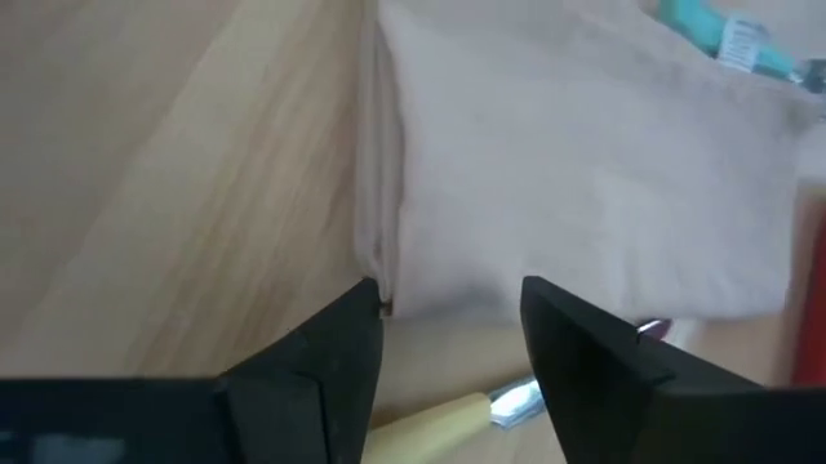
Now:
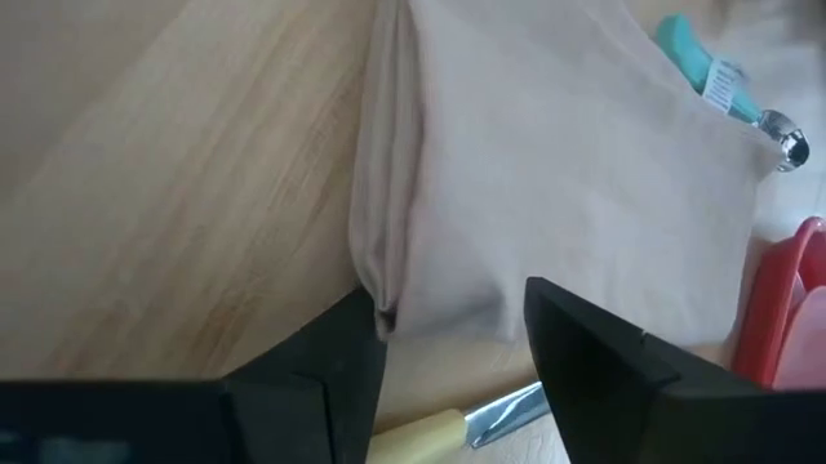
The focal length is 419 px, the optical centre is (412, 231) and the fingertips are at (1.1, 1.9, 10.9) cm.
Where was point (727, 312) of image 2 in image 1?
[777, 278]
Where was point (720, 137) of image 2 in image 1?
[745, 96]
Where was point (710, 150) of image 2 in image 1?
[733, 111]
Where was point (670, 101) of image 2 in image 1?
[675, 69]
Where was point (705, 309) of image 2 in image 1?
[749, 280]
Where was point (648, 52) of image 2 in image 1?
[643, 26]
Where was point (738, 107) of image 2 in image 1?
[767, 63]
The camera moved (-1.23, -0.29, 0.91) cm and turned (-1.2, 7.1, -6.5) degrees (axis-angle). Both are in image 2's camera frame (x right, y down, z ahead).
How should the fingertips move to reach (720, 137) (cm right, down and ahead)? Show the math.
Same point in image 1: (745, 96)
Lens distortion: small
With the camera's turn undone = (745, 96) rotated by (1.2, -7.1, 6.5) degrees = (681, 131)
Parallax in x = 681 - 720 = -39 px
Pixels from centre = 681 - 412 = 269 px
Depth = (focal length * move right - pixels from centre * move ahead) / parallax = (419 * (-1.23) - 269 * 0.91) / (-39) = (-515.37 - 244.79) / (-39) = -760.16 / (-39) = 19.5 cm
Right of the camera ≈ 14.6 cm
Down from the camera ≈ -4.5 cm
From the fingertips = (right, down, depth) - fingertips = (14.6, -4.5, 19.5) - (1.1, 1.9, 10.9) = (13.5, -6.4, 8.6) cm
Between the fingers? no
